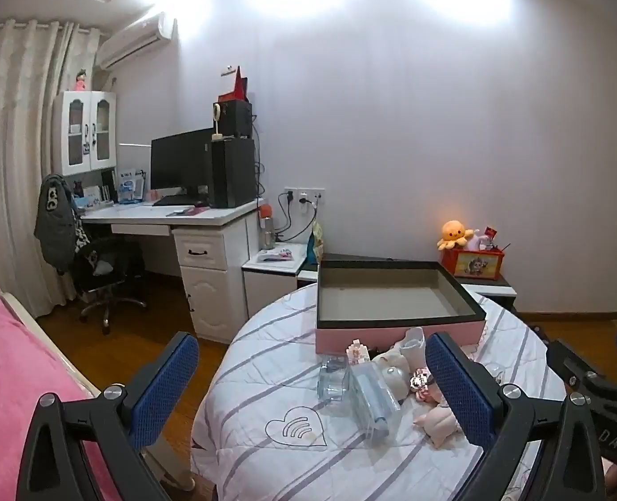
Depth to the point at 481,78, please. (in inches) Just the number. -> 44.6
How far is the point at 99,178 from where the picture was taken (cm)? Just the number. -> 187.6
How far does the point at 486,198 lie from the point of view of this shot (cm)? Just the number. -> 136.0
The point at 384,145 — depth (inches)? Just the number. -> 56.0
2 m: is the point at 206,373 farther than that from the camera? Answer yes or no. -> No.
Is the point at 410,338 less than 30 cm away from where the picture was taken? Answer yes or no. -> No.
